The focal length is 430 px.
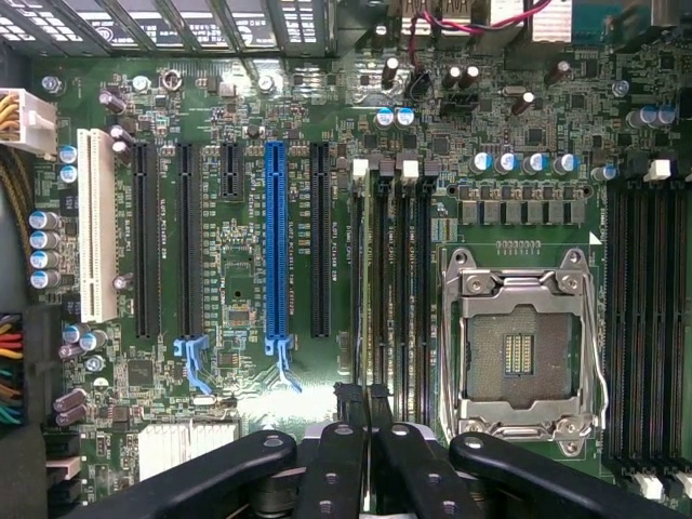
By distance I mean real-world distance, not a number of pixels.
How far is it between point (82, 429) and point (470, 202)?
21.7 centimetres

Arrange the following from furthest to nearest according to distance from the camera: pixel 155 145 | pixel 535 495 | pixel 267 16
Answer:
pixel 155 145, pixel 267 16, pixel 535 495

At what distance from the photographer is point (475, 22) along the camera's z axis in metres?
0.19

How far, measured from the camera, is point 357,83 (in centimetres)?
20.3

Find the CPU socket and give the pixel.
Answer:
[523,350]

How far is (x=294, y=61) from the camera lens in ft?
0.66

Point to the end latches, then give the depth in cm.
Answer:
[361,167], 18.7 cm

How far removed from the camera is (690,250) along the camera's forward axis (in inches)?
8.20

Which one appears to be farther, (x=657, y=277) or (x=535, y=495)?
(x=657, y=277)

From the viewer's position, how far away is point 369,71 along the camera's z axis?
20.3 centimetres

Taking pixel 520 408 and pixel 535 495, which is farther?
pixel 520 408

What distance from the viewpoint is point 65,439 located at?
7.93 inches

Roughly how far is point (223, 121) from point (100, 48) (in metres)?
0.06

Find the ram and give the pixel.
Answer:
[366,280]

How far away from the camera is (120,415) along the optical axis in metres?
0.20

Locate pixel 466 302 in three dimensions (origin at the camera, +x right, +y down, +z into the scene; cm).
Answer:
(5.7, 1.8, 20.0)

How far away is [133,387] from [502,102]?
22.6 centimetres

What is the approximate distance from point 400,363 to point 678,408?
14.1 cm

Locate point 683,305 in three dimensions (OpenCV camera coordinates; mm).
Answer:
(168, 20, 208)

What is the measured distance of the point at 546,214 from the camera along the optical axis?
203 mm
